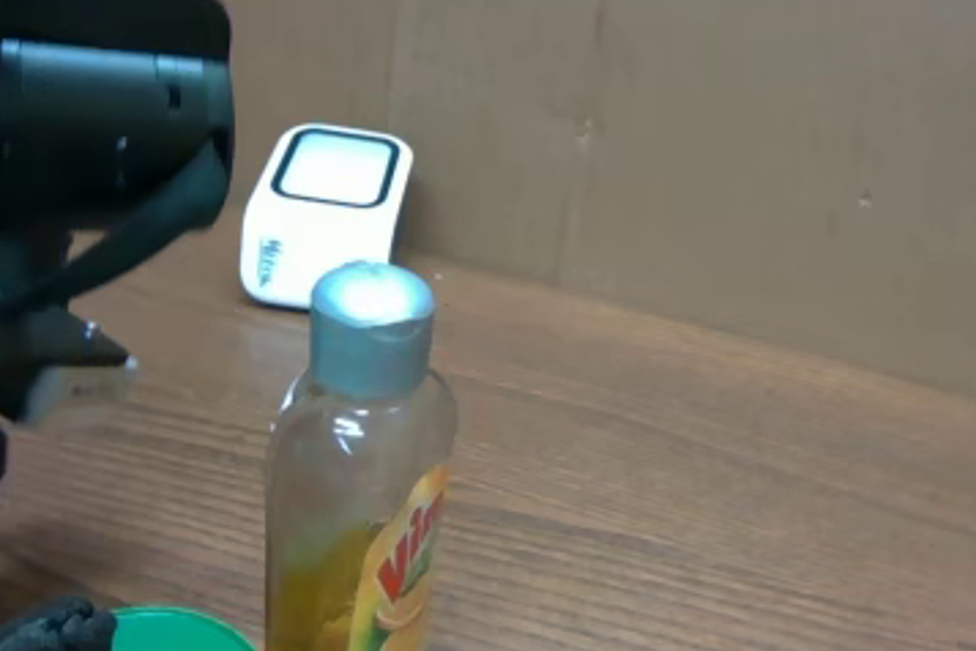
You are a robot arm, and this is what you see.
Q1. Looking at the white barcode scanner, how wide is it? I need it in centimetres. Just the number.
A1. 9.0

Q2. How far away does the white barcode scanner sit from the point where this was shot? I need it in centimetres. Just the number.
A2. 55.1

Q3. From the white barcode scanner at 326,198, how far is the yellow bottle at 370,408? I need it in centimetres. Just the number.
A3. 35.8

